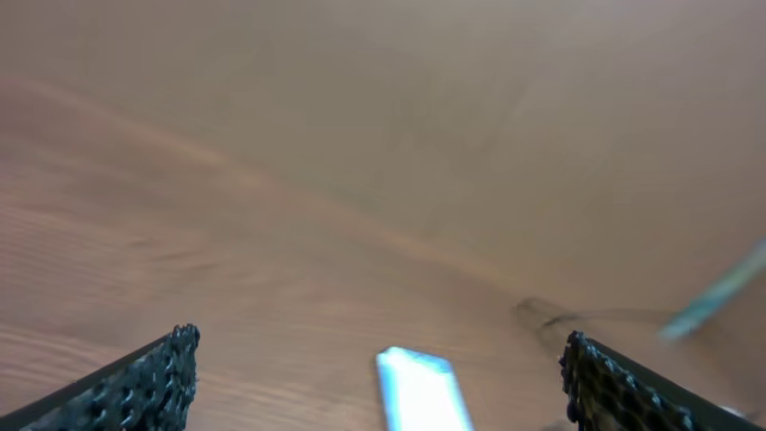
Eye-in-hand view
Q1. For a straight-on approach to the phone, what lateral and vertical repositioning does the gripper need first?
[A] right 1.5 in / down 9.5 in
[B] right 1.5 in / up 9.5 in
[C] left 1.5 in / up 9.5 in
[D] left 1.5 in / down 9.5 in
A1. [A] right 1.5 in / down 9.5 in

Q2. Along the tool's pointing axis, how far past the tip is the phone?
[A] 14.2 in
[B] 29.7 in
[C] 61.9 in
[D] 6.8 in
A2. [D] 6.8 in

